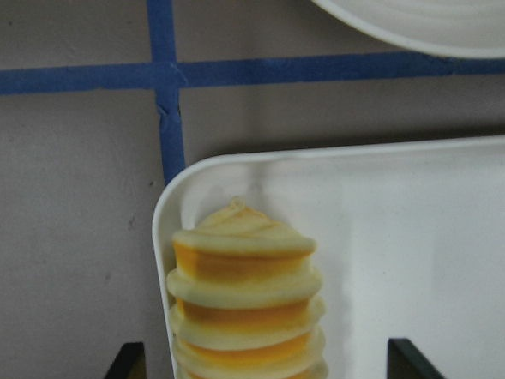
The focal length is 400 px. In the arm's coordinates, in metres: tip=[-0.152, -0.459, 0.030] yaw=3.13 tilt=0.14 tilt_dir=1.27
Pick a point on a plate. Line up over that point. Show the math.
Plate: pixel (405, 218)
Spot straight below the gripper: (263, 349)
Error right in the picture ~ 0.064 m
Error up in the picture ~ 0.045 m
Picture right, in the arm's axes = (cos(yaw), sin(yaw)) = (cos(3.13), sin(3.13)) = (-1.000, 0.012)
Picture up, in the arm's axes = (-sin(yaw), cos(yaw)) = (-0.012, -1.000)
Move = error right * picture right + error up * picture up = 0.064 * (-1.000, 0.012) + 0.045 * (-0.012, -1.000) = (-0.065, -0.044) m
New position = tip + move = (-0.152, -0.459) + (-0.065, -0.044) = (-0.217, -0.503) m
Length of the move = sqrt((-0.065)**2 + (-0.044)**2) = 0.078 m
Lined up already (within 0.02 m)? 0.078 >= 0.02, so no
